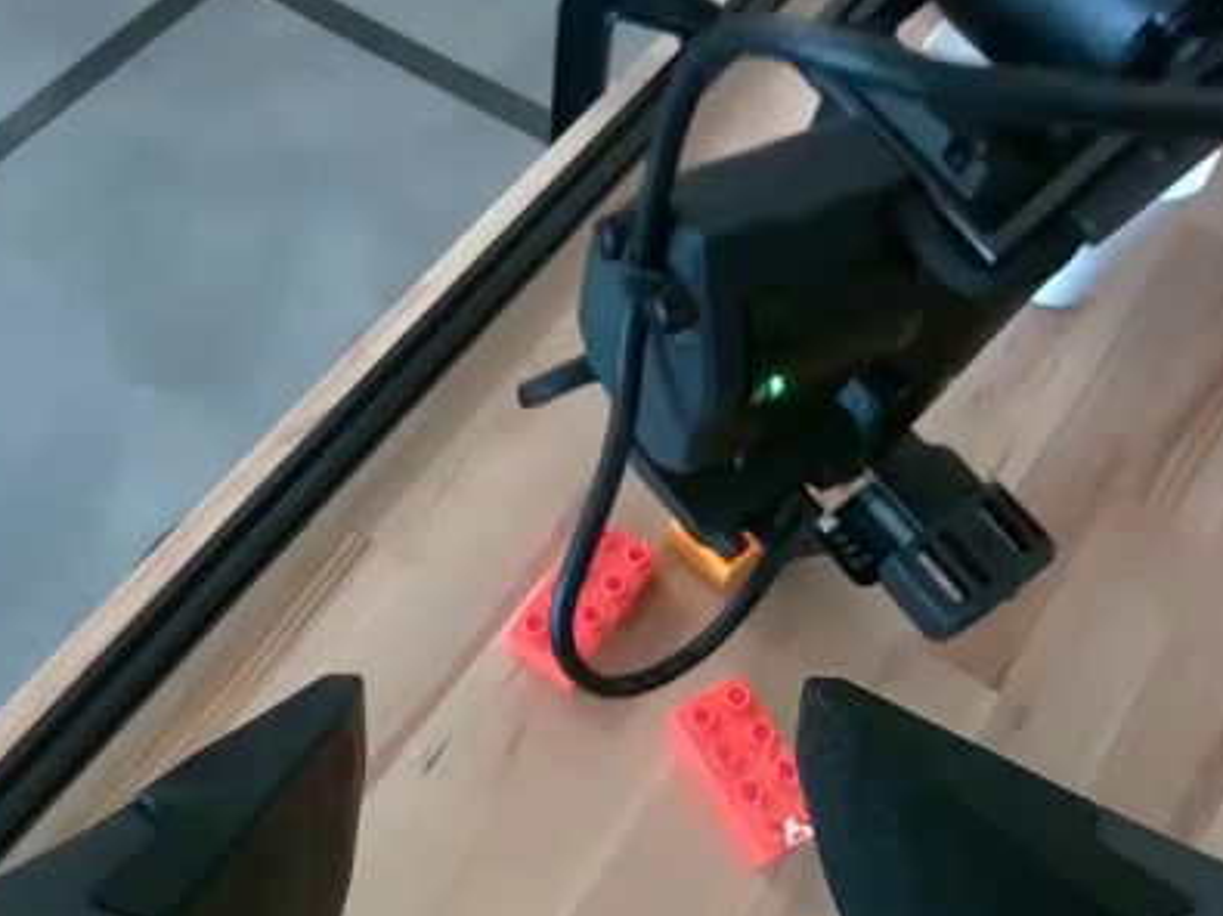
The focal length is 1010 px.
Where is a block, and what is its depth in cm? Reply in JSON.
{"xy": [732, 747], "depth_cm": 37.1}
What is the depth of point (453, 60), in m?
1.778
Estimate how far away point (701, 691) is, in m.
0.402
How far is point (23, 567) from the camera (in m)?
1.360
